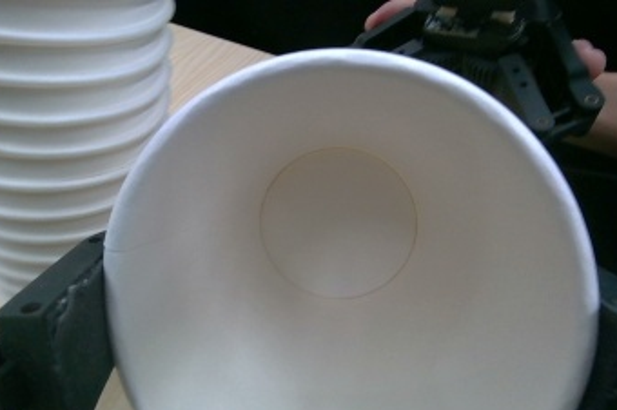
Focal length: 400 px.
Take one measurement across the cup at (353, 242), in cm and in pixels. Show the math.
Physical size ≈ 8.5 cm
Endpoints: (106, 242), (588, 242)
Apparent size = 588 − 106 = 482 px
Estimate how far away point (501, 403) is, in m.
0.075
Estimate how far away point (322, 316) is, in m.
0.118
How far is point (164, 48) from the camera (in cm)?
13.7
